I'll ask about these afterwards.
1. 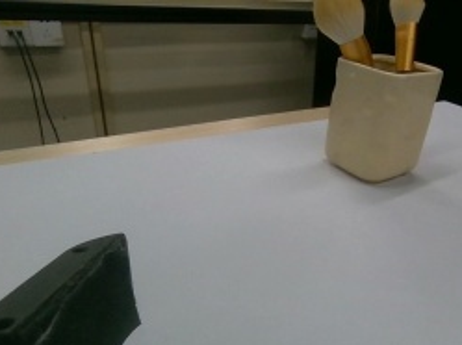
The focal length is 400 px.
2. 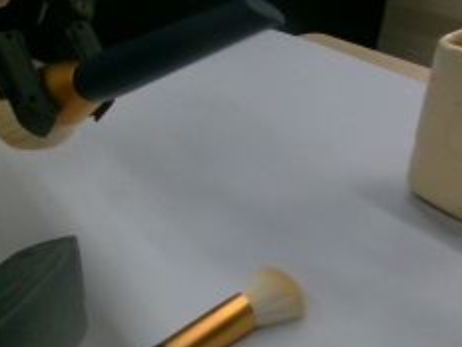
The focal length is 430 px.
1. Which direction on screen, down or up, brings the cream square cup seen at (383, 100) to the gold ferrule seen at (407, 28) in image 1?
Up
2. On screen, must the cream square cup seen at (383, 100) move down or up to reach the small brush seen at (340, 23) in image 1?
Up
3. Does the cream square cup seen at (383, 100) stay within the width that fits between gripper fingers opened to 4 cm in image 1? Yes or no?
No
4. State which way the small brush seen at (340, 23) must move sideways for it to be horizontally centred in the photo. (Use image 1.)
Left
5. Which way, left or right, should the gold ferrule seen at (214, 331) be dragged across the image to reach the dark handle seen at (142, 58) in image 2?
Left
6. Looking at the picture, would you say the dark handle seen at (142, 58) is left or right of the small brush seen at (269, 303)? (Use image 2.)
Left
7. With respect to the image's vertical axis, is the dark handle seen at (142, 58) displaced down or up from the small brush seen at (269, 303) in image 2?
Up
